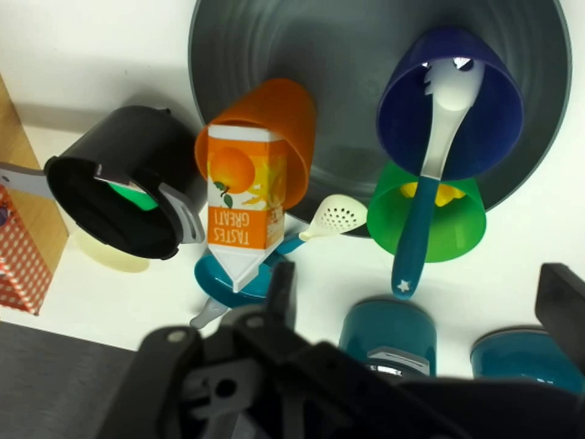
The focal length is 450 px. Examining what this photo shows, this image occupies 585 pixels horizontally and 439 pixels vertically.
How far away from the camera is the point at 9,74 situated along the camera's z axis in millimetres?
418

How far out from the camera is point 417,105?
10.89 inches

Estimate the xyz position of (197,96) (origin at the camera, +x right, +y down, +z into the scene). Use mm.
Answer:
(-70, -92, 340)

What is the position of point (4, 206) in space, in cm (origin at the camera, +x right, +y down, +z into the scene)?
(-27.0, -1.2, 44.5)

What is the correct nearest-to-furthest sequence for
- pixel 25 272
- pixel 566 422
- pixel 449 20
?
pixel 566 422, pixel 449 20, pixel 25 272

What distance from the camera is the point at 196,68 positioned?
329mm

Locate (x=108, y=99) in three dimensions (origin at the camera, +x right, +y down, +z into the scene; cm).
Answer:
(-16.0, -10.5, 40.7)

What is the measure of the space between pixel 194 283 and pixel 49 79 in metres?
0.279

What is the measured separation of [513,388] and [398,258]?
17.0 centimetres

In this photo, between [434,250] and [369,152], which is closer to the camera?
[434,250]

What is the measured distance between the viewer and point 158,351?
0.346 ft

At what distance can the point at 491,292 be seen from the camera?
1.495 ft

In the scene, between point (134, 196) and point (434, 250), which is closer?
point (434, 250)

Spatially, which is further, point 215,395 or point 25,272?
point 25,272

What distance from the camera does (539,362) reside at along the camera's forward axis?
0.442 metres

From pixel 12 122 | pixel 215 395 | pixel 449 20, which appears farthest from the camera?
pixel 12 122

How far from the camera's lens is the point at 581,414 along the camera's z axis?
7.2cm

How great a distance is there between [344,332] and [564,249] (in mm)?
242

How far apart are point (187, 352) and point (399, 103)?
0.216m

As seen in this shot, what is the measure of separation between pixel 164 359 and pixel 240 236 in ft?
0.624

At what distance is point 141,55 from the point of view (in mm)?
366

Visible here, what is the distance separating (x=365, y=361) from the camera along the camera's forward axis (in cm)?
44.5

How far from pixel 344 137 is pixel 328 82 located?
0.049 meters
